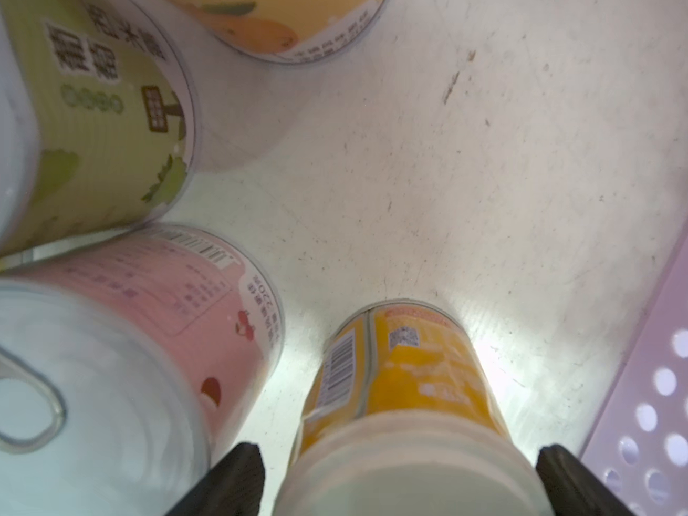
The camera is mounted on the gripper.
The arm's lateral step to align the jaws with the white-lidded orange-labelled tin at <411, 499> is 0.3 centimeters right.
